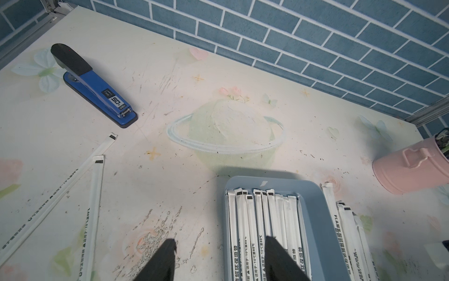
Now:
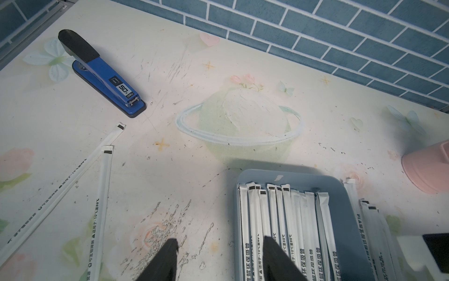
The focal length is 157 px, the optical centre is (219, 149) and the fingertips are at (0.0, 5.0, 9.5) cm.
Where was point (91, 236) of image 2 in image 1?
[82, 245]
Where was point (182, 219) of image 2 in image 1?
[174, 225]
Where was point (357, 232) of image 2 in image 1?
[334, 232]
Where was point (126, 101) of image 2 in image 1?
[119, 112]
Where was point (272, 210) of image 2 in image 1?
[258, 213]
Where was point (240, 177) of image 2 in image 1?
[228, 183]
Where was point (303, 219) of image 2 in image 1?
[286, 221]
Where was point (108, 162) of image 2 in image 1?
[100, 172]
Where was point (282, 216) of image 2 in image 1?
[267, 219]
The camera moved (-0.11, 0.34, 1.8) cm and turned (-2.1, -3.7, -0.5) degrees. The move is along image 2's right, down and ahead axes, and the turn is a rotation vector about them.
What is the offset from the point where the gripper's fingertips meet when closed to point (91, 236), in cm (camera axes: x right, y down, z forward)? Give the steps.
In image 1: (82, 245)
Lens distortion: small, but non-square pixels can throw off triangulation
Depth by eye ≈ 19.9 cm
Right of the camera ≈ -16.2 cm
Down from the camera ≈ 10.1 cm
Offset = (right, down, depth) − fingertips = (-16.2, 10.1, 19.9) − (0.0, 5.0, 9.5) = (-16.2, 5.1, 10.4) cm
Between the fingers? no
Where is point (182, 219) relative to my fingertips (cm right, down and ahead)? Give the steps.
In image 1: (174, 225)
Lens distortion: small
Without the rotation = (174, 225) rotated by (2.1, 3.7, 0.5) degrees = (185, 217)
Parallax in x = 185 − 182 = 3 px, too small to triangulate
Depth by eye ≈ 22.7 cm
Right of the camera ≈ -5.2 cm
Down from the camera ≈ 9.3 cm
Offset = (right, down, depth) − fingertips = (-5.2, 9.3, 22.7) − (0.0, 5.0, 9.5) = (-5.2, 4.3, 13.2) cm
Between the fingers? no
